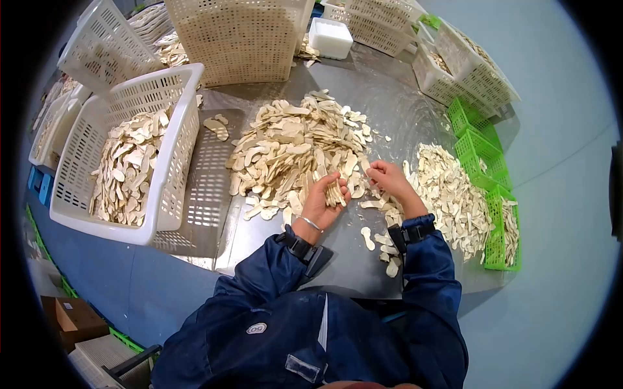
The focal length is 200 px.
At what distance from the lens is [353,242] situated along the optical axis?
46.2cm

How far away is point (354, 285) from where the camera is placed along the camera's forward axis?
1.394 ft

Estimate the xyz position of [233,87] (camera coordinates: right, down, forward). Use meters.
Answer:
(-0.306, -0.361, 0.567)

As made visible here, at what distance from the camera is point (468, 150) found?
62.9 centimetres

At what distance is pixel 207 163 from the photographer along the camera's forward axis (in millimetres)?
455

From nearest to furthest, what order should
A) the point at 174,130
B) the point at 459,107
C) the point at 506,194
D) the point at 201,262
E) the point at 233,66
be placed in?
the point at 174,130
the point at 201,262
the point at 233,66
the point at 506,194
the point at 459,107

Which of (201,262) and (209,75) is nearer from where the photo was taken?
(201,262)

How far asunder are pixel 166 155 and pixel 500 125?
1.392 meters

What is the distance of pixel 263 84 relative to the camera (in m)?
0.602

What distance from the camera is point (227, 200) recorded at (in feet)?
1.438

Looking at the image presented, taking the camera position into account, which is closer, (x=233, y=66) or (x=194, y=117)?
(x=194, y=117)

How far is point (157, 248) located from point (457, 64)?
49.55 inches

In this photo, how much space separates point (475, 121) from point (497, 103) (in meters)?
0.209

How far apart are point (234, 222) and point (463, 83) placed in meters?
1.049

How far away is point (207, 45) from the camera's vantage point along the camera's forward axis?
1.160 feet

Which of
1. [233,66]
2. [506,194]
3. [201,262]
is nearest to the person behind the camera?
[201,262]

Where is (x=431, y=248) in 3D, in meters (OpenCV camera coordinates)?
(0.221, 0.114, 0.348)

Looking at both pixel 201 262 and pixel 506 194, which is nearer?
pixel 201 262

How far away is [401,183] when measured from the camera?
425mm

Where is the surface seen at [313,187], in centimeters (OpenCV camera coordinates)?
(-1.7, -0.8, 39.7)

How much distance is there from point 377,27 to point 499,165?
973 millimetres

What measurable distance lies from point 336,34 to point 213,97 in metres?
0.568

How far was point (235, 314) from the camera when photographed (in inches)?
9.41
